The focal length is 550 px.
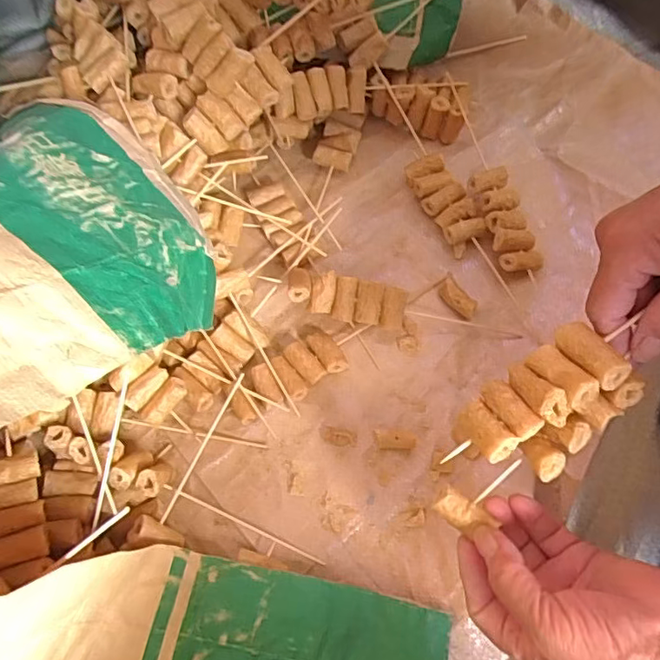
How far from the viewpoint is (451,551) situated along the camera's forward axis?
1.295 ft

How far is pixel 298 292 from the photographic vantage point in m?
0.459

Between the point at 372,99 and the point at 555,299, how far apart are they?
0.893ft

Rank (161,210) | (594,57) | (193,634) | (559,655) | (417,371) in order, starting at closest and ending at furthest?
(559,655) < (161,210) < (193,634) < (417,371) < (594,57)

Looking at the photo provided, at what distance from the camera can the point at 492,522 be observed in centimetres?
32.0

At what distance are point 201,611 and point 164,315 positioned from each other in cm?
22.3

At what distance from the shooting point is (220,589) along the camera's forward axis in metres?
0.384

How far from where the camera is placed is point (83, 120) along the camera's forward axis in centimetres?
35.5

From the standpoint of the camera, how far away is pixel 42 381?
0.221m

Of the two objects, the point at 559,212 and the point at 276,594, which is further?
the point at 559,212

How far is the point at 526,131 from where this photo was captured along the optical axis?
22.47 inches

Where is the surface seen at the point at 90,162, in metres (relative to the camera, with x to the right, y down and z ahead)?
(-0.144, -0.101, 0.330)

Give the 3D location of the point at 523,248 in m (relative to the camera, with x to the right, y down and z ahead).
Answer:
(0.174, -0.073, 0.494)

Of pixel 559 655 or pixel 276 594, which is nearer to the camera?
pixel 559 655

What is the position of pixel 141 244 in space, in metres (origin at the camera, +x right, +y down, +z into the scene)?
(-0.101, -0.046, 0.296)

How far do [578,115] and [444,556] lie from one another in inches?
17.94

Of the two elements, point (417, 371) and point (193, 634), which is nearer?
point (193, 634)

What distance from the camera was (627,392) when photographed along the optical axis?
0.296 metres

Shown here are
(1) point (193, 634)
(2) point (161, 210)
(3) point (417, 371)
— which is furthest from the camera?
(3) point (417, 371)

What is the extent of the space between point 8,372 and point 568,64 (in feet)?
2.023

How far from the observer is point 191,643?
37.2 cm

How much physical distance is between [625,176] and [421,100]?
0.209 metres

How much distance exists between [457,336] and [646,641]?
0.271 meters
